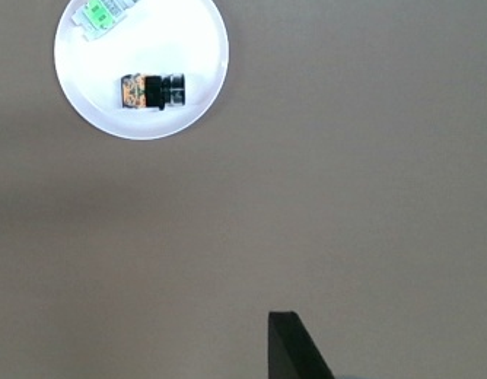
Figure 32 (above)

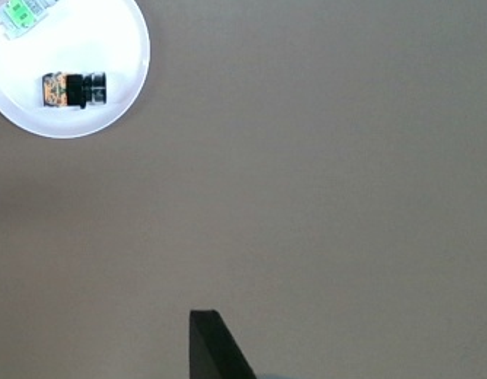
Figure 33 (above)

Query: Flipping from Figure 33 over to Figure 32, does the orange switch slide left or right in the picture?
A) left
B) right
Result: B) right
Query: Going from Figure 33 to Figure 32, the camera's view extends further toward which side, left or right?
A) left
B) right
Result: A) left
